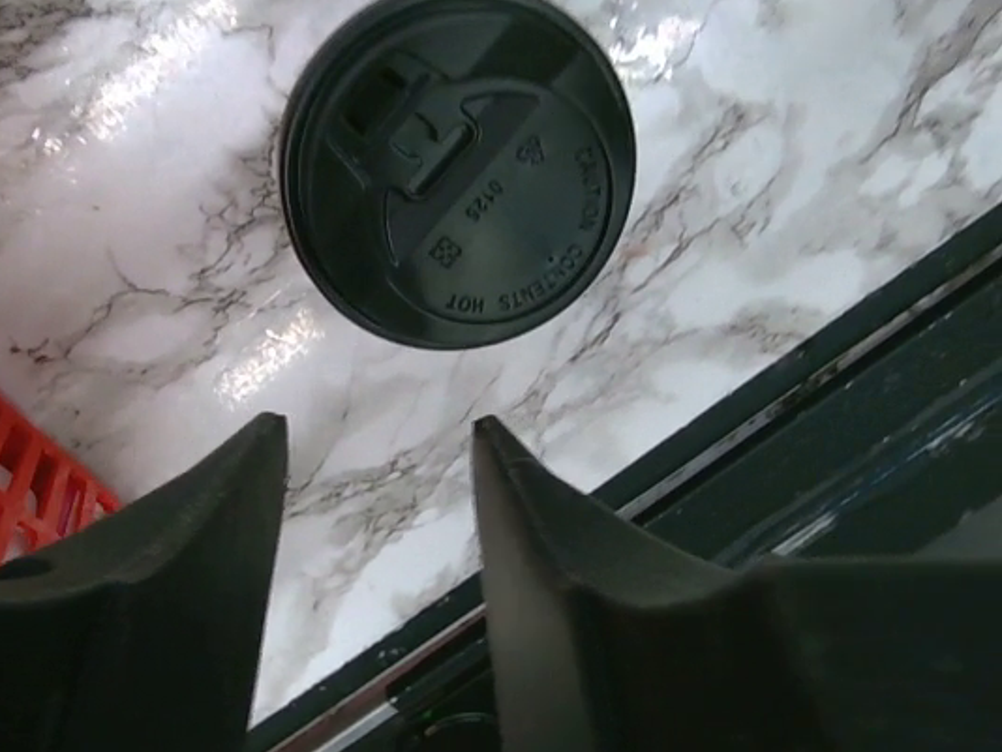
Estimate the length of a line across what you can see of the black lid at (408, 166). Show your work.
True span ≈ 8.4 cm
Opposite edges: (280, 166), (633, 166)
Span in the image = 633 - 280 = 353 px
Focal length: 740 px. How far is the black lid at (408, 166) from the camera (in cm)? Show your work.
Distance = focal length × true span / span in the image = 740 × 8.4 / 353 = 17.6 cm
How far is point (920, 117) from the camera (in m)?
0.311
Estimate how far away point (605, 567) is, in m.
0.071
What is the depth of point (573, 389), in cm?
33.5
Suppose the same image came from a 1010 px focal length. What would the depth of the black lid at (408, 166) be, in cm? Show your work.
Distance = focal length × true span / span in the image = 1010 × 8.4 / 353 = 24.0 cm
